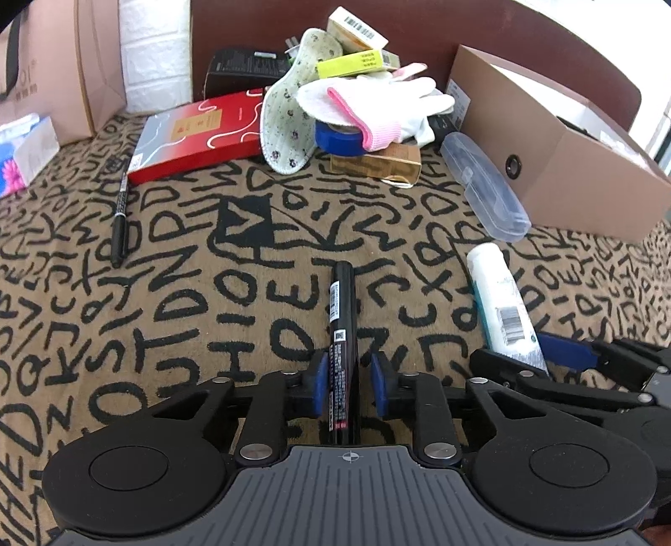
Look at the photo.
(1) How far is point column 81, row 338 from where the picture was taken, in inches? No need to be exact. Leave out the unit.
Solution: 6
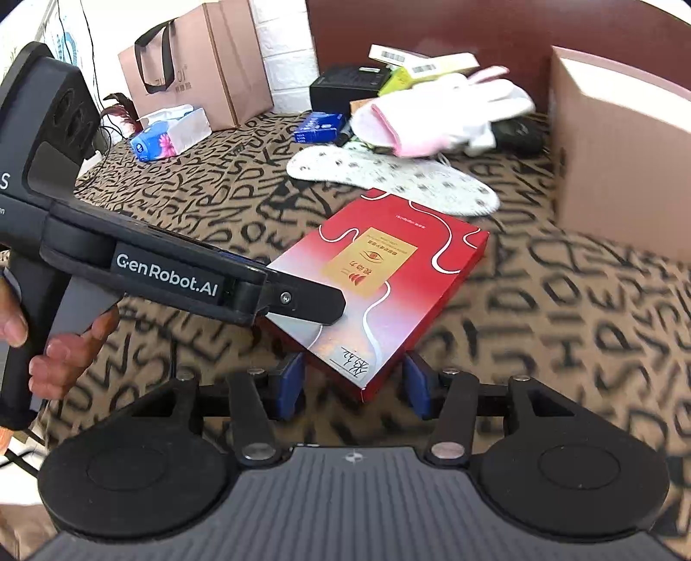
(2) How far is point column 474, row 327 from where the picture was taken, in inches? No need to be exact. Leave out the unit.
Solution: 7
